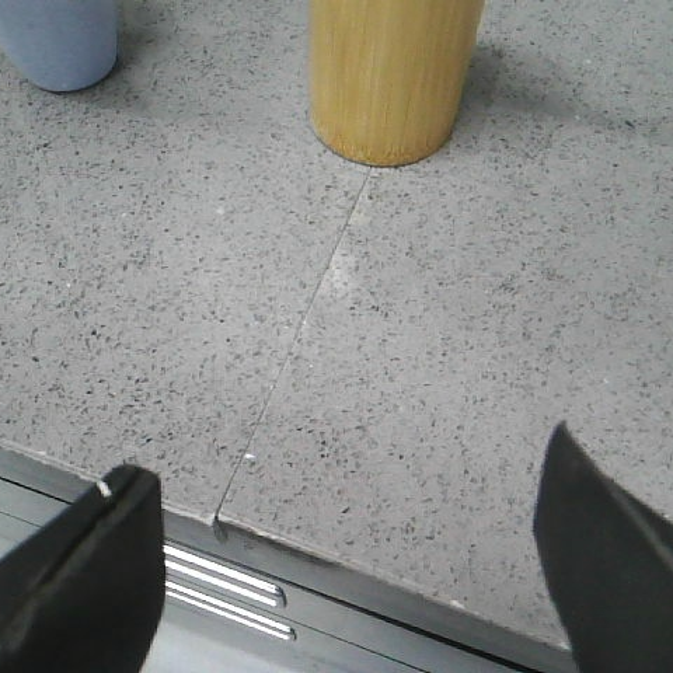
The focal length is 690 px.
<question>Please estimate how far the tall bamboo-look cylinder lies ahead of the gripper tips along its pointing axis. In mm, please. No need to be exact.</question>
<answer>227 millimetres.</answer>
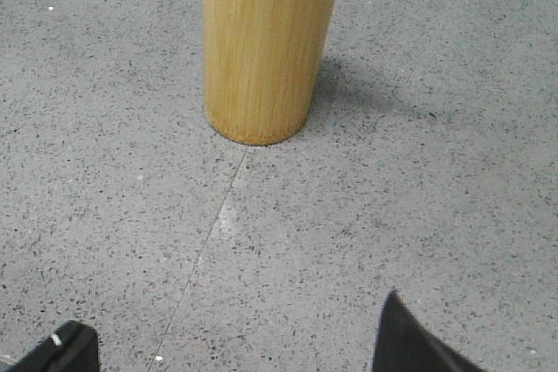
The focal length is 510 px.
<question>Please estimate how far the tall bamboo-look cylinder located at (265, 25) lies ahead of the gripper tips along its pointing axis. In mm, please. No need to be exact.</question>
<answer>210 millimetres.</answer>
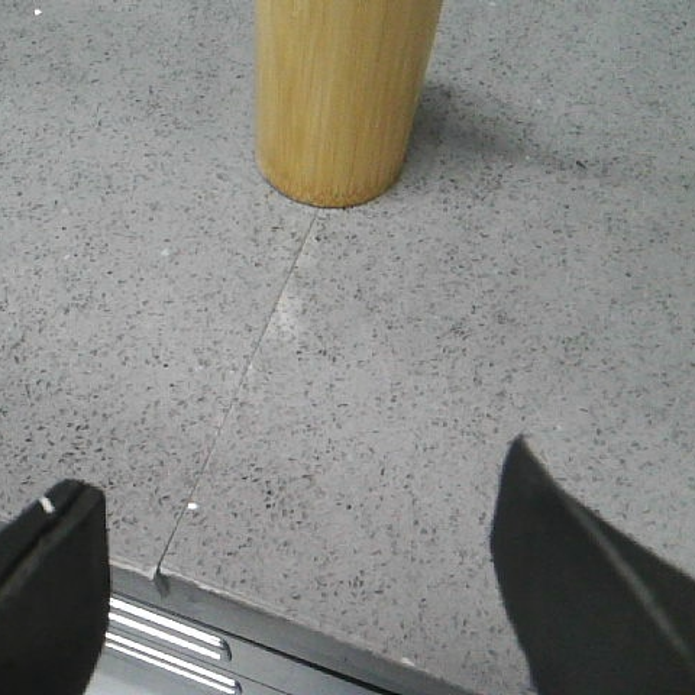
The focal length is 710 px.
<question>Please estimate how far the tall bamboo-look cylinder lies ahead of the gripper tips along its pointing axis. In mm, please. No need to be exact.</question>
<answer>216 millimetres.</answer>
